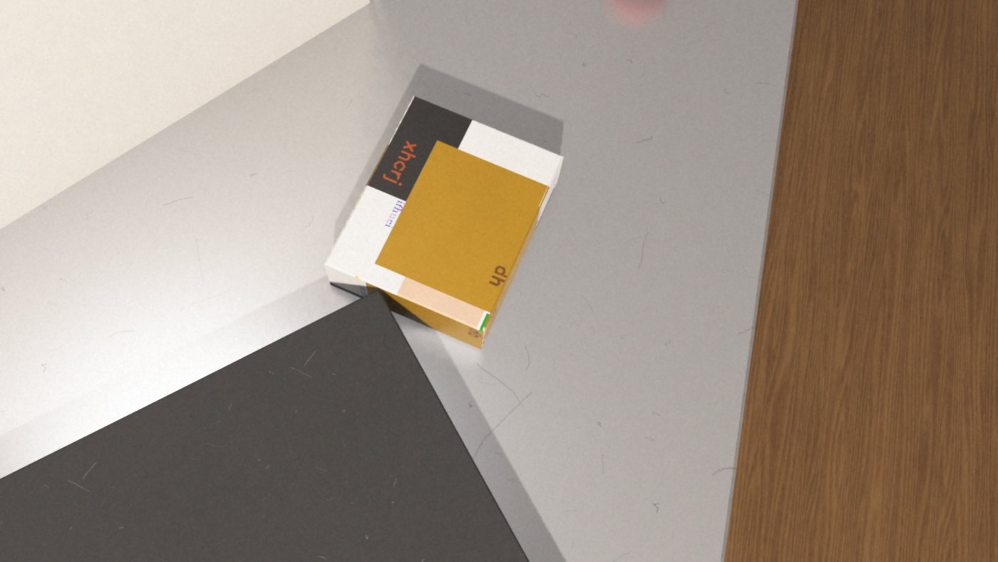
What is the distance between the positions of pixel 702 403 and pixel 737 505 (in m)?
0.984

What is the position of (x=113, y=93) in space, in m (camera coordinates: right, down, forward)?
(-0.167, -0.081, 0.435)

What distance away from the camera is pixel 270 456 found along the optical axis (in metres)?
0.401

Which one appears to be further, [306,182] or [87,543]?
[306,182]

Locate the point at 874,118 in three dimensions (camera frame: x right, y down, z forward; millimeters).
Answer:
(594, -257, 1592)

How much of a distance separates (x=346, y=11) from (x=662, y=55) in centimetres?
16.0

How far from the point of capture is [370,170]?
18.83 inches

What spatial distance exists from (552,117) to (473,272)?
10.4cm

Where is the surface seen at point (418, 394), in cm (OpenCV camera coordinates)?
(-3.3, 4.7, 41.3)

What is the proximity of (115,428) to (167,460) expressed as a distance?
25 mm

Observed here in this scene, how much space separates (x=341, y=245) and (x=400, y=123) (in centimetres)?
6.5

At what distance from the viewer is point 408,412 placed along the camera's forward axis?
41.0 centimetres

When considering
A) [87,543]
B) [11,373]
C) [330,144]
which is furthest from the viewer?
[330,144]

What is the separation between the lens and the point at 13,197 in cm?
44.6

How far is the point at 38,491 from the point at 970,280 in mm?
1424

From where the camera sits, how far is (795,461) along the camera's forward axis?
1.395 metres

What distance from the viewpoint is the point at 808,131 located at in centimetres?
157.7

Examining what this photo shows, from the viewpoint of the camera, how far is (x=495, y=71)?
501mm

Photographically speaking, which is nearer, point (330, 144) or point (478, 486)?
point (478, 486)

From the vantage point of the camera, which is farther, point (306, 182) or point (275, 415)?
point (306, 182)

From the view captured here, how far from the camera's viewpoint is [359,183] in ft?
1.560

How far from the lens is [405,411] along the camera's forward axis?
1.346 feet

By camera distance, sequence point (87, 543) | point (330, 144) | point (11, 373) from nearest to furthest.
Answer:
1. point (87, 543)
2. point (11, 373)
3. point (330, 144)
